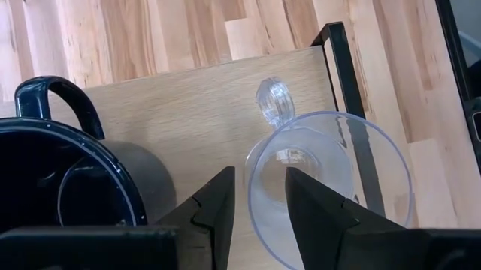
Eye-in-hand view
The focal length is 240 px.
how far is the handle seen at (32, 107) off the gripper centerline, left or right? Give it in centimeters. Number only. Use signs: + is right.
-11.1
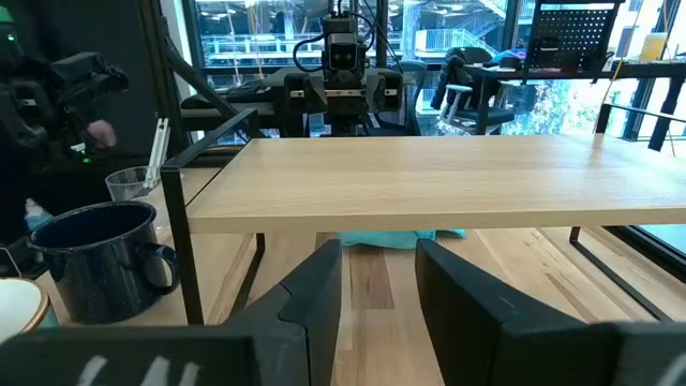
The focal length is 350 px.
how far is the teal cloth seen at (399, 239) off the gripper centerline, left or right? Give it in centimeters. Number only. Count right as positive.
5.2
